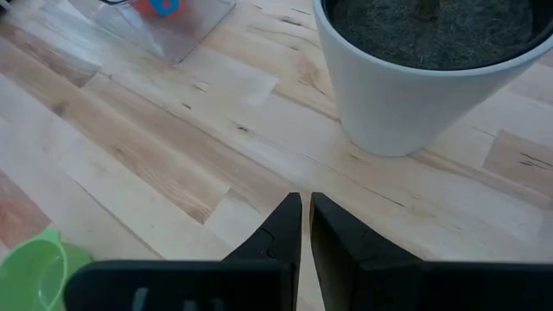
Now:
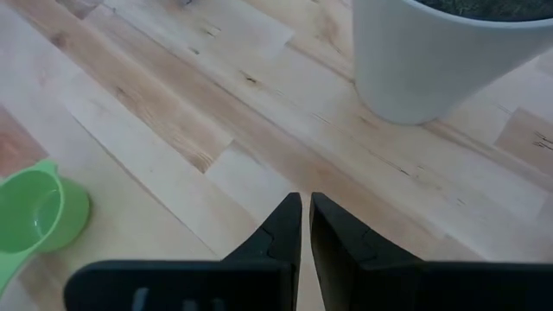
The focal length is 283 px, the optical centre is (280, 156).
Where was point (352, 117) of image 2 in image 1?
[341, 154]
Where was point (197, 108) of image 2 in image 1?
[193, 161]
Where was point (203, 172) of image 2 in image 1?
[202, 223]
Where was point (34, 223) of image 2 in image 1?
[39, 293]
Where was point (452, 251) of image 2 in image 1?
hidden
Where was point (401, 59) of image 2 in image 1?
[375, 103]
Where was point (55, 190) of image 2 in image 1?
[59, 257]
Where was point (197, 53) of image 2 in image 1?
[189, 108]
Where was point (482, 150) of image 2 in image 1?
[471, 174]
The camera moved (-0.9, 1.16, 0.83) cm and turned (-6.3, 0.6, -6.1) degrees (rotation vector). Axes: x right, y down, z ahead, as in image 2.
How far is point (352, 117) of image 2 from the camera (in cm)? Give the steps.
Match in image 1: (341, 154)
Lens distortion: small
With the camera's turn undone = (341, 154) rotated by (6.3, -0.6, 6.1) degrees = (340, 129)
Parallax in x = 340 − 352 = -12 px
Pixels from centre = 340 − 280 = 60 px
Depth = (focal length × move right − pixels from centre × move ahead) ÷ parallax = (283 × (-0.9) − 60 × 0.83) ÷ (-12) = (-254.7 − 49.8) ÷ (-12) = -304.5 ÷ (-12) = 25.4 cm
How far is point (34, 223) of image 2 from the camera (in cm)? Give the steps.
Match in image 1: (39, 293)
Lens distortion: small
With the camera's turn undone = (39, 293) rotated by (6.3, -0.6, 6.1) degrees = (33, 232)
Parallax in y = 232 − 223 = 9 px, too small to triangulate
Estimated depth ≈ 25.5 cm
